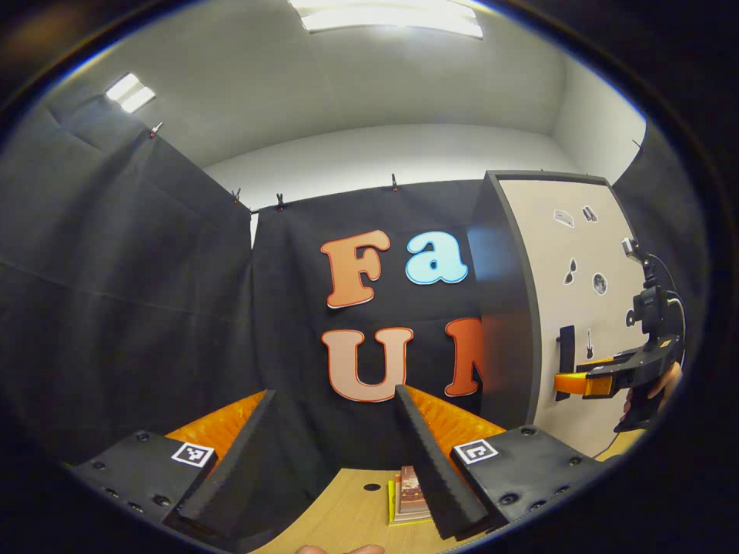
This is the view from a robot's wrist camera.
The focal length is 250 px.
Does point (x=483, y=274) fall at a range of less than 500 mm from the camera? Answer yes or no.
no
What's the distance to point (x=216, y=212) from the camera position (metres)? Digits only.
0.785
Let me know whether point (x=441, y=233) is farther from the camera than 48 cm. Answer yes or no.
yes
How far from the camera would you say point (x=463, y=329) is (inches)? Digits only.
29.8
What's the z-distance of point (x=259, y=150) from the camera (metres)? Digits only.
1.956
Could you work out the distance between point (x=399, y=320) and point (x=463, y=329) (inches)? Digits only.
8.8
